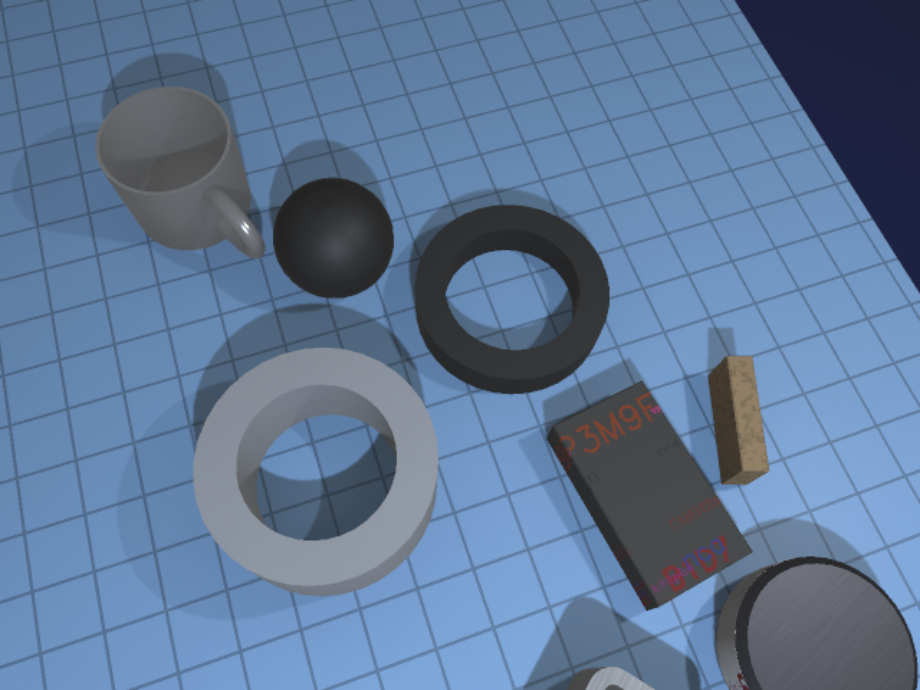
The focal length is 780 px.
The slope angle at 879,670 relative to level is 0°.
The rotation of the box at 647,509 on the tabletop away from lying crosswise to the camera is 62°.
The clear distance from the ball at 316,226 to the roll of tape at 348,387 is 3.9 cm.
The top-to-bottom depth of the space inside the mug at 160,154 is 5.5 cm.
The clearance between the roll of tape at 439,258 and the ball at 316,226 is 1.6 cm.
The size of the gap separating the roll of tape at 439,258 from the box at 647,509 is 2.5 cm.
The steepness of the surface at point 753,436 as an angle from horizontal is 0°.
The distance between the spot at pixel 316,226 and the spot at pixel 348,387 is 8.6 cm.
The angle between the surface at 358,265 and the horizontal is 63°.
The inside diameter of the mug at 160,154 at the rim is 6.8 cm.
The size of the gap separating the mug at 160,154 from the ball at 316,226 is 0.5 cm.
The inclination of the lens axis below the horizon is 67°.
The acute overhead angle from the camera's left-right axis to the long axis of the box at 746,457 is 90°.
